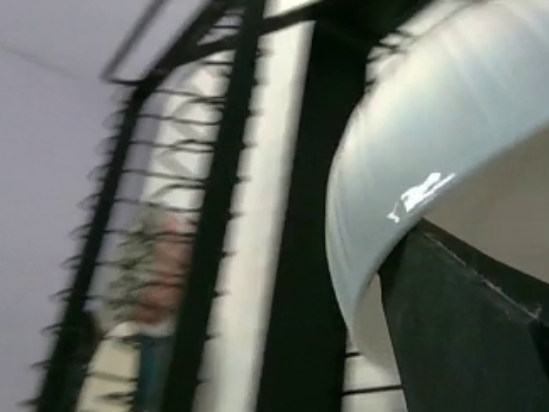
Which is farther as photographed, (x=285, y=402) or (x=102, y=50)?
(x=102, y=50)

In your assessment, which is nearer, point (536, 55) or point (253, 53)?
point (536, 55)

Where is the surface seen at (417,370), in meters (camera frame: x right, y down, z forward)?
(0.025, 0.029, 0.125)

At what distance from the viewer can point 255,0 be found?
1.109 feet

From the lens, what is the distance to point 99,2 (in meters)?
0.724

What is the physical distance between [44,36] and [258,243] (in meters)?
0.462

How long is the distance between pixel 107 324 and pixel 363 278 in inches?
19.63

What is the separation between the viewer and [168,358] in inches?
10.42

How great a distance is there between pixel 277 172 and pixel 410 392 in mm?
407

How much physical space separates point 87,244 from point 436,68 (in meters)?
0.378

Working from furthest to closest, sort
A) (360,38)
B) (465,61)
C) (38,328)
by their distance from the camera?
1. (38,328)
2. (360,38)
3. (465,61)

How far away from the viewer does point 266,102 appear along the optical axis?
595mm

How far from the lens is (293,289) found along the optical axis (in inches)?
13.42

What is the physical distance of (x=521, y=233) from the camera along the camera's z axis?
0.622ft

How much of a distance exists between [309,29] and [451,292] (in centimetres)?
31.8

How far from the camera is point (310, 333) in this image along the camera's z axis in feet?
1.109

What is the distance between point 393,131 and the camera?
13.0 cm

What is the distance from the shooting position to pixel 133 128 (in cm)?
50.6

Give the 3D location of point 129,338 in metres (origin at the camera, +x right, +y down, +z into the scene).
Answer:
(-0.111, 0.100, 0.514)

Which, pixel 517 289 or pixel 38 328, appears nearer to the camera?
pixel 517 289

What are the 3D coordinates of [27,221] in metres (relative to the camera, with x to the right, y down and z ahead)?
(-0.306, 0.019, 0.807)

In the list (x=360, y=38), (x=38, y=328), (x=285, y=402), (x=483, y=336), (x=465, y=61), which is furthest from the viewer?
(x=38, y=328)

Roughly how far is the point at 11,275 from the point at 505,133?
0.762 m
